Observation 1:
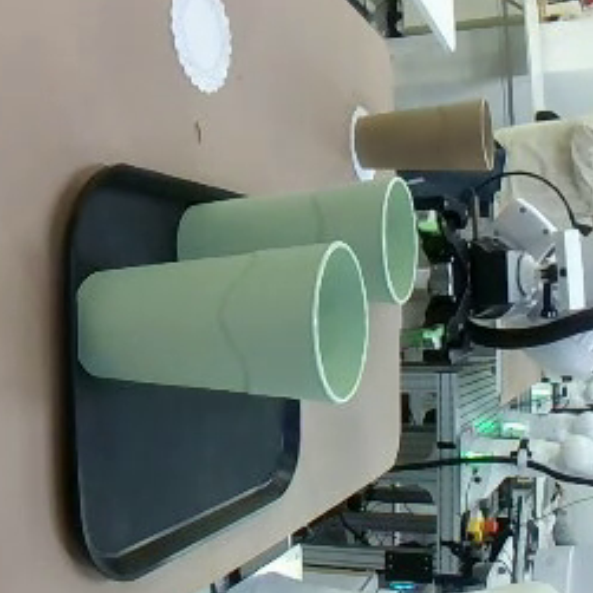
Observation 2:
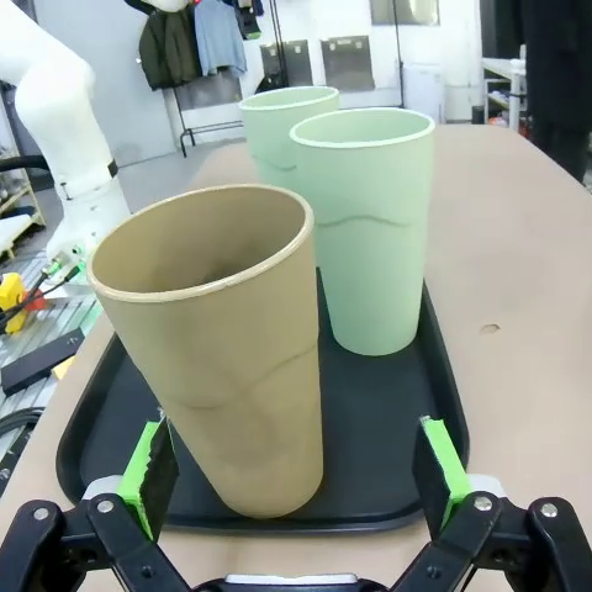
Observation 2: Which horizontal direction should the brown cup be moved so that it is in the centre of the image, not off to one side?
Right.

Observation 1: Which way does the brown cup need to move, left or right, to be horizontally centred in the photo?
Left.

